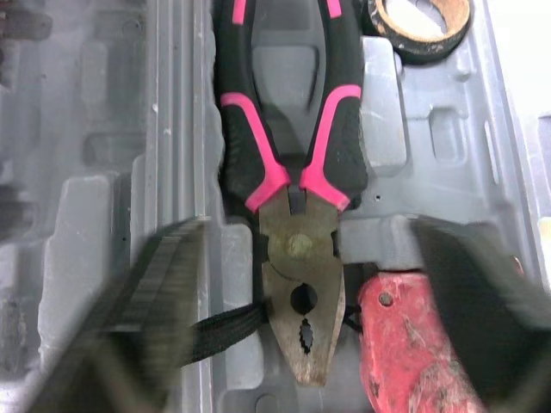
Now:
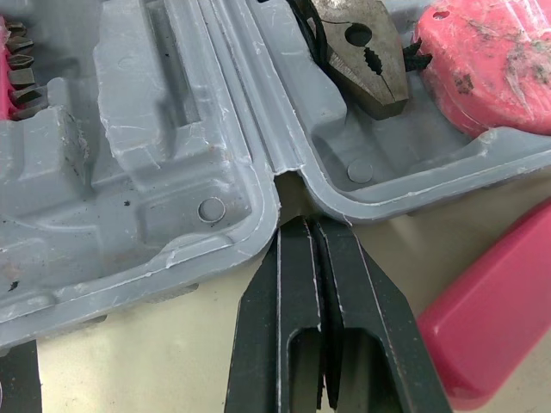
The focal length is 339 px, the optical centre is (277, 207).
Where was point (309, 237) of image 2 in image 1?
out of view
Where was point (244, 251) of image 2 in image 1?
out of view
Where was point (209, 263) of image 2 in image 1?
out of view
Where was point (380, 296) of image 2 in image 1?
out of view
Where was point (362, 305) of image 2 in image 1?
out of view
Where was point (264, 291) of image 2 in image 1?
on the gripper
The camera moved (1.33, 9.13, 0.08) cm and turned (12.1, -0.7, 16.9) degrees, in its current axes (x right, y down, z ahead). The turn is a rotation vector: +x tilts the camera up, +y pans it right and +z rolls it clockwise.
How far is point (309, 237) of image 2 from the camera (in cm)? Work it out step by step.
Match in image 1: out of view, so can't triangulate
Depth by eye ≈ 8.3 cm
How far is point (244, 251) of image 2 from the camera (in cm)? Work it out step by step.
Match in image 1: out of view, so can't triangulate
Depth by eye ≈ 8.1 cm
